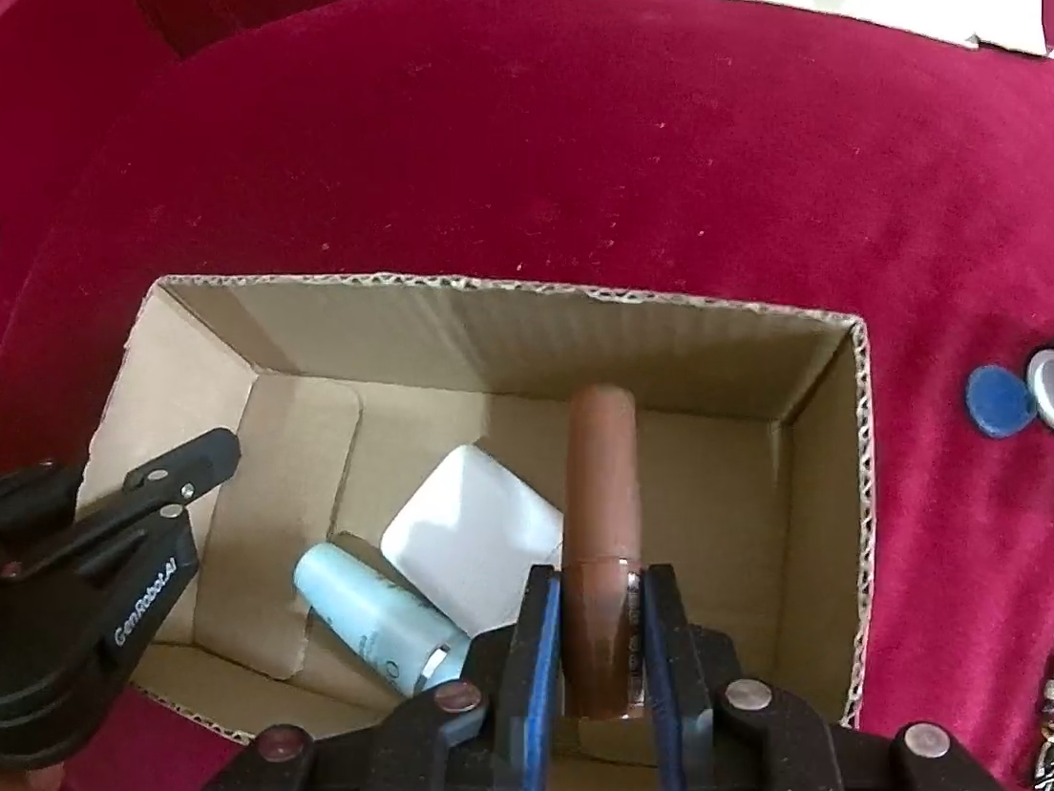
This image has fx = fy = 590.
Which is true of the brown cylindrical tube at <603, 525> compared with the cardboard box at <344, 383>: it is farther from the camera, or it is closer to the camera? Closer.
In the wrist camera image, does the brown cylindrical tube at <603, 525> need to be moved right or left to be at the cardboard box at <344, 383>? Left.
I need the pale blue tube at <381, 620> at the brown cylindrical tube at <603, 525>. Do I move it left or right in the picture? Right.
Which direction on screen, down or up, brings the brown cylindrical tube at <603, 525> to the cardboard box at <344, 383>? Up.
As the frame is displayed, does the pale blue tube at <381, 620> sit down or up from the cardboard box at <344, 383>? Down.
